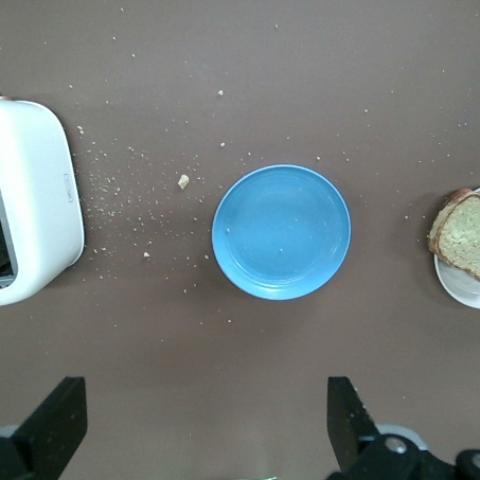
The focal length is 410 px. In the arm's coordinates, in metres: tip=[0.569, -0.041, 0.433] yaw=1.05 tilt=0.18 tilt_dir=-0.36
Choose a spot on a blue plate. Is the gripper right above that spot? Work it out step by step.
Blue plate: pixel (281, 226)
Where the gripper would land: (217, 194)
Error right in the picture ≈ 0.090 m
Error up in the picture ≈ -0.049 m
Picture right, in the arm's axes = (cos(yaw), sin(yaw)) = (cos(1.05), sin(1.05)) = (0.498, 0.867)
Picture up, in the arm's axes = (-sin(yaw), cos(yaw)) = (-0.867, 0.498)
Move = error right × picture right + error up × picture up = 0.090 × (0.498, 0.867) + (-0.049) × (-0.867, 0.498) = (0.087, 0.054) m
Target = tip + move = (0.569, -0.041) + (0.087, 0.054) = (0.656, 0.013) m
Distance to move = √(0.087² + 0.054²) = 0.102 m
Lined up (within 0.02 m)? 0.102 ≥ 0.02, so no
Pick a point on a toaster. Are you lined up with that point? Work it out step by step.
Toaster: pixel (1, 154)
Where the gripper would land: (217, 194)
Error right in the picture ≈ -0.213 m
Error up in the picture ≈ 0.075 m
Picture right, in the arm's axes = (cos(yaw), sin(yaw)) = (cos(1.05), sin(1.05)) = (0.498, 0.867)
Picture up, in the arm's axes = (-sin(yaw), cos(yaw)) = (-0.867, 0.498)
Move = error right × picture right + error up × picture up = -0.213 × (0.498, 0.867) + 0.075 × (-0.867, 0.498) = (-0.171, -0.147) m
Target = tip + move = (0.569, -0.041) + (-0.171, -0.147) = (0.398, -0.188) m
Distance to move = √((-0.171)² + (-0.147)²) = 0.225 m
Lined up (within 0.02 m)? 0.225 ≥ 0.02, so no
